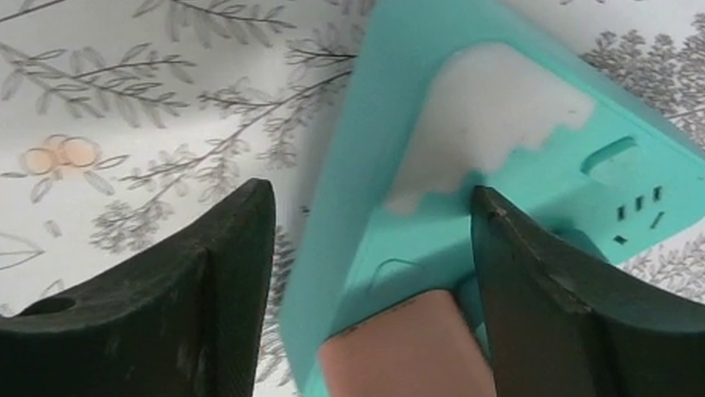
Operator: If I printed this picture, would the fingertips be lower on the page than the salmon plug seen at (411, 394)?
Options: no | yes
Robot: no
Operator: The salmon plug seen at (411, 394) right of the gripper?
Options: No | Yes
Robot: Yes
